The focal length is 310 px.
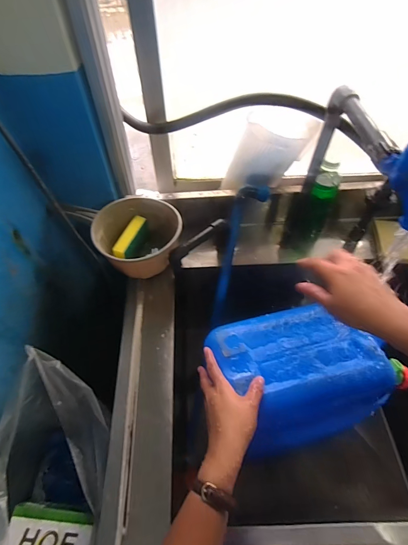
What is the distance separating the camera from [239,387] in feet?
1.60

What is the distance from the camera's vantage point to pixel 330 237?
2.435 ft

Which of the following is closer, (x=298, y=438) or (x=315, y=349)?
(x=315, y=349)

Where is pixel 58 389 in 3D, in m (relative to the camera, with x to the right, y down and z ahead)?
(-0.243, 0.186, 0.524)

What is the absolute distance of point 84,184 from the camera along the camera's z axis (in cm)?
60.9

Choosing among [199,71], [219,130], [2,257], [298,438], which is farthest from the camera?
[298,438]

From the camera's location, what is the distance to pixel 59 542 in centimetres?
49.0

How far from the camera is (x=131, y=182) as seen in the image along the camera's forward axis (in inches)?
28.72

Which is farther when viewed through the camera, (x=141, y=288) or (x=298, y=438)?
(x=298, y=438)

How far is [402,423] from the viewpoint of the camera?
796mm

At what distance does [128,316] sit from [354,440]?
63.0 centimetres

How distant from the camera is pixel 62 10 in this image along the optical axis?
392 mm

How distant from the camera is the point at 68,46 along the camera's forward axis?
0.43m

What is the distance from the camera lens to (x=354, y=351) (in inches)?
20.75

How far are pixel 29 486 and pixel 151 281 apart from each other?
1.385ft

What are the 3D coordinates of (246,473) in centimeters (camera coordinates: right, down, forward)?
(8.6, 42.1, 72.8)

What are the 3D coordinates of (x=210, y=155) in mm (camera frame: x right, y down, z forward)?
(14, -299, 740)

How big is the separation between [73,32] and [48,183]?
0.27 metres

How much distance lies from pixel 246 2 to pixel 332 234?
505 millimetres

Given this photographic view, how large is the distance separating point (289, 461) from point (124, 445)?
1.449 ft

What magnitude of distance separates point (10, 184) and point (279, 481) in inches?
32.30

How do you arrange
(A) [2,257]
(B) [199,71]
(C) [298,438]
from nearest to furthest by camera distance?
(A) [2,257]
(B) [199,71]
(C) [298,438]
